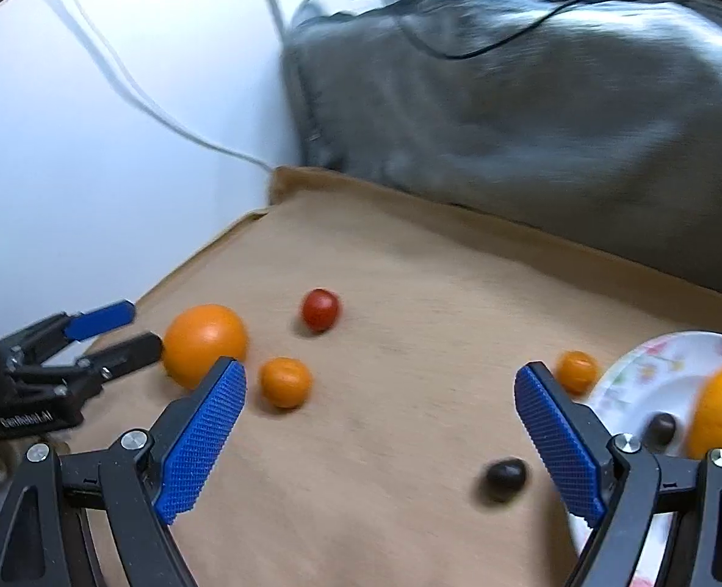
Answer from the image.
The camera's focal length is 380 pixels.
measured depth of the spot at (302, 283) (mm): 343
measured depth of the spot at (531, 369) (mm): 104
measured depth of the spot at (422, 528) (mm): 177
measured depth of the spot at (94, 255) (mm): 321
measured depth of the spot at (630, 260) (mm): 227
